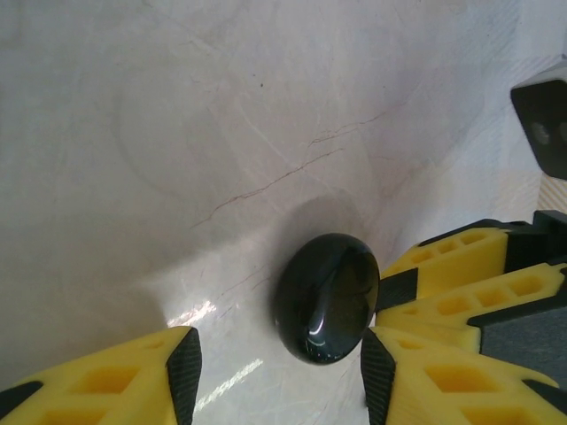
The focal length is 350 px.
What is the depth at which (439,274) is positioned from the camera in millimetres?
152

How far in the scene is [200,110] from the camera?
92mm

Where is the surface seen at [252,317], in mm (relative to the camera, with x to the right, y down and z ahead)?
(-9, 36, 120)

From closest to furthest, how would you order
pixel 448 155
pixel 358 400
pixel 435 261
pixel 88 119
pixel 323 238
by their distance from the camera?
pixel 88 119 → pixel 323 238 → pixel 435 261 → pixel 358 400 → pixel 448 155

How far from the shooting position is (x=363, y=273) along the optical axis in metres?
0.128

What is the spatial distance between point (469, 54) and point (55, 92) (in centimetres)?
24.0

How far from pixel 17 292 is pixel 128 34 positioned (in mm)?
59

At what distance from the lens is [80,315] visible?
79 millimetres

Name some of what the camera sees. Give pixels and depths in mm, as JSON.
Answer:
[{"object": "black charging case", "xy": [326, 297], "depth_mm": 115}]

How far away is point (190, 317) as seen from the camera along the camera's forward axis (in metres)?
0.101

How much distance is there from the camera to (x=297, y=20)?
111mm

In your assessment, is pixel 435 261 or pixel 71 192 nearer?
pixel 71 192

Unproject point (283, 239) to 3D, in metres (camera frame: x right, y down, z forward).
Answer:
(0.002, 0.009, 0.124)

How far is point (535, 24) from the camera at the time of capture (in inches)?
12.90

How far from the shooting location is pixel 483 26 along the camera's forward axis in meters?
0.229

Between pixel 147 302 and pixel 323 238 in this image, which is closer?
pixel 147 302

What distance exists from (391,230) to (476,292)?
0.067m

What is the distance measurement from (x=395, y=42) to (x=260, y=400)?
161 mm
